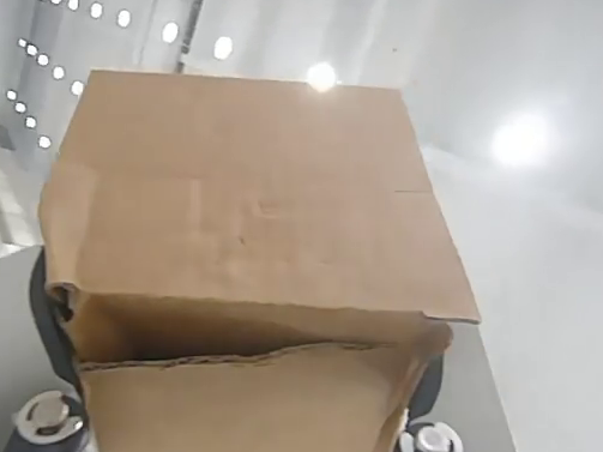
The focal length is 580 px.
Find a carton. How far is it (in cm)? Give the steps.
Location: (248, 260)
Opposite edges: (45, 285), (467, 278)
Apparent span = sqrt((467 - 45)^2 + (285 - 278)^2) = 422 px
True span ≈ 7.4 cm
Depth = focal length * true span / apparent span = 580 * 7.4 / 422 = 10.2 cm
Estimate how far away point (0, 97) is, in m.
8.433
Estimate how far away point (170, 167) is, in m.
0.115
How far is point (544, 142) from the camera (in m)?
5.771
